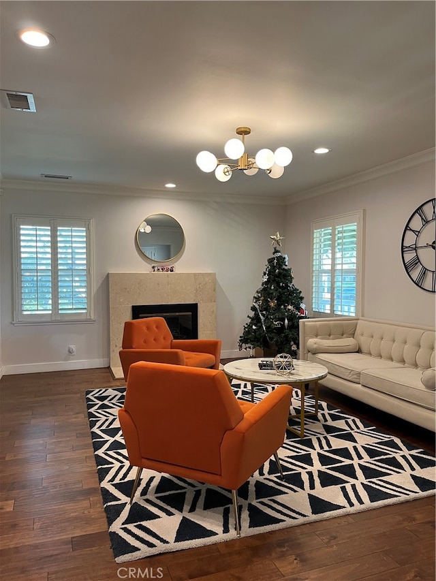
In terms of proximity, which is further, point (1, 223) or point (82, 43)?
point (1, 223)

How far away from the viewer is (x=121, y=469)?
325 cm

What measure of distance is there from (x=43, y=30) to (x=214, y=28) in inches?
36.1

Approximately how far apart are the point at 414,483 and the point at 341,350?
230 cm

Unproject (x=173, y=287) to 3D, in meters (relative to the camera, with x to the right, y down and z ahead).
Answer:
(-0.71, -0.04, 6.91)

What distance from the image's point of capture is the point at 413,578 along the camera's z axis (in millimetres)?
2113

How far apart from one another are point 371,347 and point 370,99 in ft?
9.62

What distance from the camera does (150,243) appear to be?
22.7ft

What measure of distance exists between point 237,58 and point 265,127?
1.32m

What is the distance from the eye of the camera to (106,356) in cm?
677

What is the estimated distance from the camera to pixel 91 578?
2092 millimetres

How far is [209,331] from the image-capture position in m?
7.12

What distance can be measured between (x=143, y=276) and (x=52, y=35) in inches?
178

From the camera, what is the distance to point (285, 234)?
7.80 m

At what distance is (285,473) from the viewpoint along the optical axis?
10.4 feet

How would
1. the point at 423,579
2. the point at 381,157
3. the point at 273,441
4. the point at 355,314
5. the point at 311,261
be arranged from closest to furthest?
the point at 423,579
the point at 273,441
the point at 381,157
the point at 355,314
the point at 311,261

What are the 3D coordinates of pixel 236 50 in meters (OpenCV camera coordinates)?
(0.11, -1.40, 2.53)

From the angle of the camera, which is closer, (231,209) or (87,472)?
(87,472)

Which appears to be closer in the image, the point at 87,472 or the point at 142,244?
the point at 87,472

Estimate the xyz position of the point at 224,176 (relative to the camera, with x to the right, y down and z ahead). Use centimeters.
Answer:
(6, -106, 401)

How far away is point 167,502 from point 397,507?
4.81ft

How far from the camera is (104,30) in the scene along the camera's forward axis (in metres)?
2.33

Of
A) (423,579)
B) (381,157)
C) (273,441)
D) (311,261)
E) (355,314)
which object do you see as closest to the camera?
(423,579)
